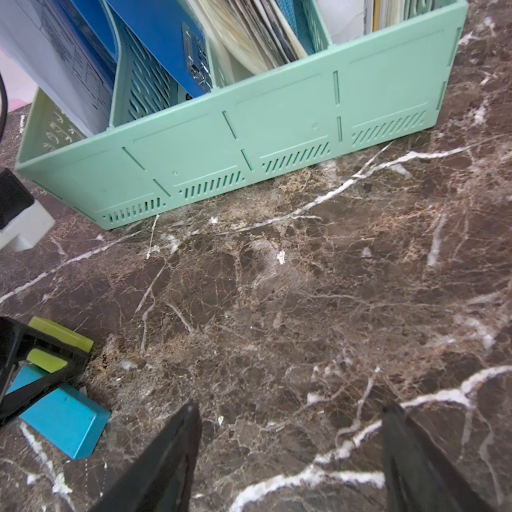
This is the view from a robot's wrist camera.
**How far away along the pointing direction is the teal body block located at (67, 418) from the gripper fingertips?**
It's 3.0 in.

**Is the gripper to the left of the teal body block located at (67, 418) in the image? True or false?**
false

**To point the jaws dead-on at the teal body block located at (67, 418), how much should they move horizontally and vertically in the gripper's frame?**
It's 6.5 in to the left and 4.2 in down.

